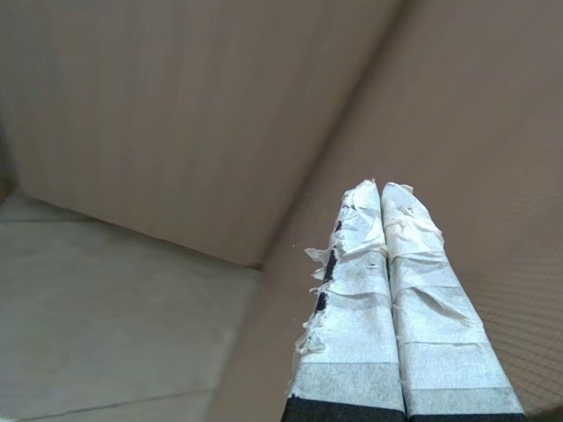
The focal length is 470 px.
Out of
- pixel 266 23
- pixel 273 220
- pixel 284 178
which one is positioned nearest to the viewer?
pixel 266 23

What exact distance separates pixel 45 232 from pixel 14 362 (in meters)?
0.232

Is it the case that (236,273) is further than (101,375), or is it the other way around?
(236,273)

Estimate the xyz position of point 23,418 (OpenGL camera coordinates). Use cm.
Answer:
(-36.9, -30.1, -70.8)

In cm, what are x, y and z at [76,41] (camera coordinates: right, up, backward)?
(-21.9, 18.4, -54.0)

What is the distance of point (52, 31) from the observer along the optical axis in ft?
1.767

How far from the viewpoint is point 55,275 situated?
2.746 feet

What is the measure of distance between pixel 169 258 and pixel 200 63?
1.560 feet

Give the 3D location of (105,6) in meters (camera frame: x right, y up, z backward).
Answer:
(-0.173, 0.204, -0.495)

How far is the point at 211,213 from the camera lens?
2.551 ft

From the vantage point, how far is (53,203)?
861mm

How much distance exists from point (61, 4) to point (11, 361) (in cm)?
53.2

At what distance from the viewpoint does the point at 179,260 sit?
2.997 ft

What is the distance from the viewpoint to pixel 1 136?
71.8 cm

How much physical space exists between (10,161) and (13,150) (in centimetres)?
4.0

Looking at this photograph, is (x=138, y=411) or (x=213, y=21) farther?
(x=138, y=411)

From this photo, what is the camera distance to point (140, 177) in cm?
73.7

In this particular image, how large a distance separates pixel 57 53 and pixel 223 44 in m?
0.201

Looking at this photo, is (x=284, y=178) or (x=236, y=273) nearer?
(x=284, y=178)

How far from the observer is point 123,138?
66.5 centimetres

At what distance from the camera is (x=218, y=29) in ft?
1.594

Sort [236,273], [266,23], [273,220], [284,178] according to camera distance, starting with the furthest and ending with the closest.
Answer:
1. [236,273]
2. [273,220]
3. [284,178]
4. [266,23]

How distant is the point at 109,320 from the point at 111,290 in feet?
0.182
